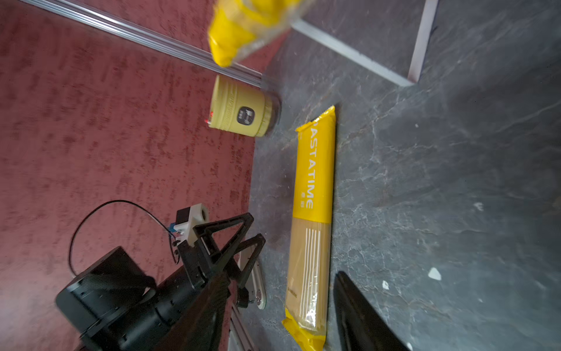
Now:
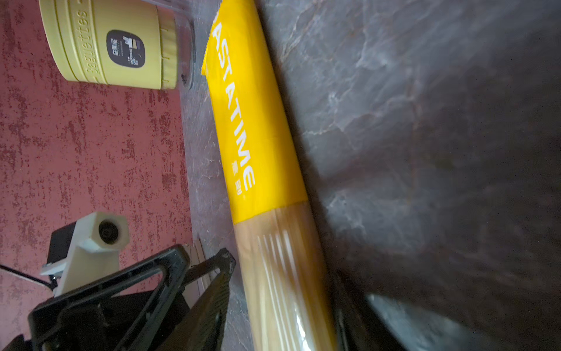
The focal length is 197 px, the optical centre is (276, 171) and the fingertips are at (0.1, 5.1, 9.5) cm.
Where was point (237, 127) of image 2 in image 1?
[310, 181]
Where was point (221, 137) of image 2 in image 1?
[298, 179]
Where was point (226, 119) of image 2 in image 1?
[305, 173]
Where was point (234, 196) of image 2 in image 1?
[298, 206]
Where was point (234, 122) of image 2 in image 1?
[309, 177]
